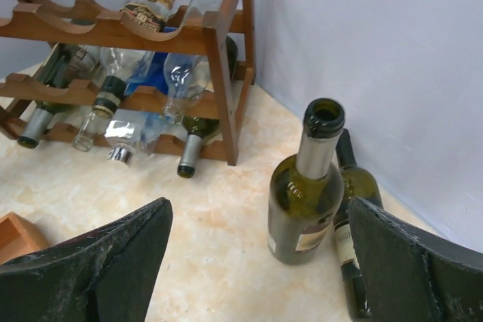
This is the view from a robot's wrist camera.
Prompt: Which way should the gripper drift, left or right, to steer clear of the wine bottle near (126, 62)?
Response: right

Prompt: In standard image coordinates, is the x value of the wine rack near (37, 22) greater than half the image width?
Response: no

